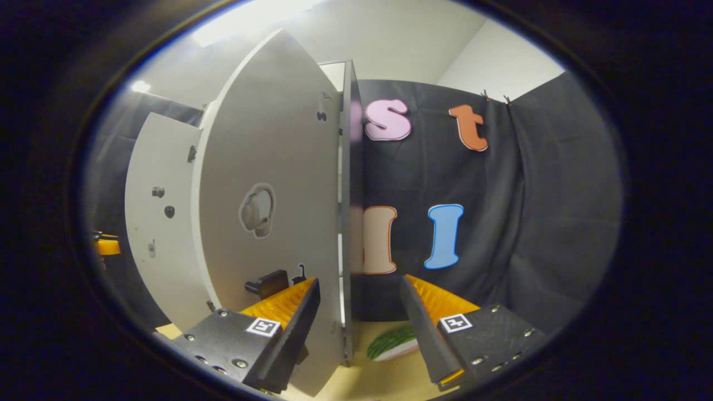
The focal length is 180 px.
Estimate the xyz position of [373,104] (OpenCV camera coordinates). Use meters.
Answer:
(0.068, -0.487, 0.652)

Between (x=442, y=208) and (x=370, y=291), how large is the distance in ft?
1.64

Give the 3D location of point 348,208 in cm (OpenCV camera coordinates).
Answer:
(-1.6, 0.6, 31.4)

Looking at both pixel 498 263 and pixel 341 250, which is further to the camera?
pixel 498 263

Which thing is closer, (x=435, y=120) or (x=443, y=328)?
(x=443, y=328)

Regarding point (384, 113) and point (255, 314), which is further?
point (384, 113)

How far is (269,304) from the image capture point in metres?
0.09

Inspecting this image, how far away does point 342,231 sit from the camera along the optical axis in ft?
1.02

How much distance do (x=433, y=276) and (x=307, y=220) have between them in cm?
69.5

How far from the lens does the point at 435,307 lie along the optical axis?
0.09 meters

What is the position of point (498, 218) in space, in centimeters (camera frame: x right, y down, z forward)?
(64.8, 7.2, 63.3)

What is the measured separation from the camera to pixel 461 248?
0.66 meters

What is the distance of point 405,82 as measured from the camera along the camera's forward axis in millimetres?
644

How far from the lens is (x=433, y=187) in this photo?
2.148 feet

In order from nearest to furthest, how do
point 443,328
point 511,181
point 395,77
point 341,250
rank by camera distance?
point 443,328
point 341,250
point 511,181
point 395,77

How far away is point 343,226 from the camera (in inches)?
12.19

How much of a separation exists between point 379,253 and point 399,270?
0.422 ft

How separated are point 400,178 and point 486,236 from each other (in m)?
0.50

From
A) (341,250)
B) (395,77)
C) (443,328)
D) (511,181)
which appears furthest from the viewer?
(395,77)

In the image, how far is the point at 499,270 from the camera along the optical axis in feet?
2.12

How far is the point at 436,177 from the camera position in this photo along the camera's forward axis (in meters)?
0.65

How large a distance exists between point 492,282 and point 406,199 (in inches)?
27.79

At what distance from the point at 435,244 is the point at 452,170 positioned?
1.163 ft
